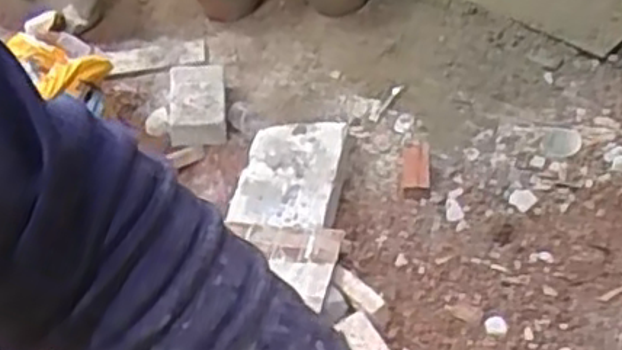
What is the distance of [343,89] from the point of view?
195.5 centimetres

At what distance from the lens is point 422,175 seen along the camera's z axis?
5.868 feet

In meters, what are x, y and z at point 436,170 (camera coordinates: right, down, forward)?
(0.259, -0.009, 1.788)

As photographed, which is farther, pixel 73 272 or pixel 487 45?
pixel 487 45

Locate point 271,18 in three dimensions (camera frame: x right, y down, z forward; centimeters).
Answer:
(-9.7, -39.3, 221.7)

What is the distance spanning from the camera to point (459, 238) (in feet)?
5.478

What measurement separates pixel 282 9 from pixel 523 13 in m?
0.611

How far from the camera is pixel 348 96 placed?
1.942m

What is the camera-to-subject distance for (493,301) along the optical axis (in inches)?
61.48

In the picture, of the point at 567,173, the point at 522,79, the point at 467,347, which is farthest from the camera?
the point at 522,79

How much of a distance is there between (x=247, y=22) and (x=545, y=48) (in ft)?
2.404

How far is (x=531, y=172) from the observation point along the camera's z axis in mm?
1730

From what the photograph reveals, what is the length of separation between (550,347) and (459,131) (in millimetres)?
541

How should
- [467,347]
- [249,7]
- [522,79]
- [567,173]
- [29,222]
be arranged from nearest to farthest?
[29,222]
[467,347]
[567,173]
[522,79]
[249,7]

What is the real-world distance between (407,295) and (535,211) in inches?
12.06

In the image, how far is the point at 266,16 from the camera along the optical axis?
2225 millimetres

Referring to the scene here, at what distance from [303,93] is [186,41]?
1.116 feet

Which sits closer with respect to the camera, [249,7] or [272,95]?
[272,95]

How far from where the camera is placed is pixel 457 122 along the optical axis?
71.90 inches

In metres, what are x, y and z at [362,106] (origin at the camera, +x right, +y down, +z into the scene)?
(0.115, -0.151, 1.930)

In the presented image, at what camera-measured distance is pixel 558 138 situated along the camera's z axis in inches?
69.10

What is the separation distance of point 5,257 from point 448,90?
163.9 centimetres

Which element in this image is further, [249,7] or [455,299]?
[249,7]
